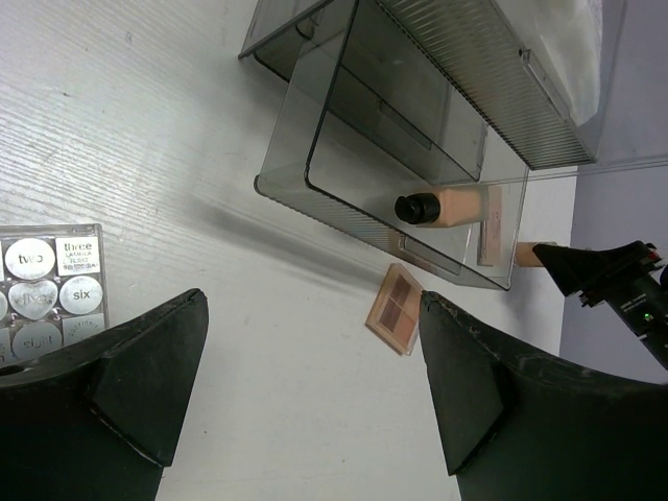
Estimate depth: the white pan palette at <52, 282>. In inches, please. 8.0 in
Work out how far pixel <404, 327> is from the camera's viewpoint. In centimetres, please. 40.4 cm
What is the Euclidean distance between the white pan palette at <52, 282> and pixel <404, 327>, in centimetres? 29.9 cm
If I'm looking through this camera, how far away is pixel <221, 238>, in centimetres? 27.7 cm
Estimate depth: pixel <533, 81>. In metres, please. 0.243 m
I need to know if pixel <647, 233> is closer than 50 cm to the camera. no
